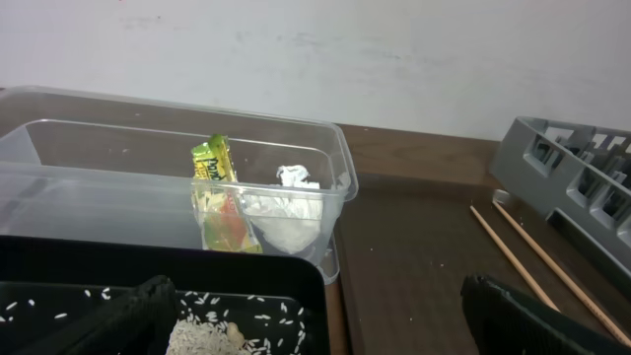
<question>The spot at (428, 279) — depth, in inches? Answer in JSON.</question>
<answer>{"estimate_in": 12.6}</answer>
<question>How much distance lies between the spot at (512, 311) and the spot at (509, 210), point to point, in inches? Answer in JSON.</question>
<answer>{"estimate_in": 17.3}</answer>
<question>The spot at (207, 113) or the spot at (433, 99): which one is nearer the camera? Answer in JSON.</question>
<answer>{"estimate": "spot at (207, 113)"}</answer>
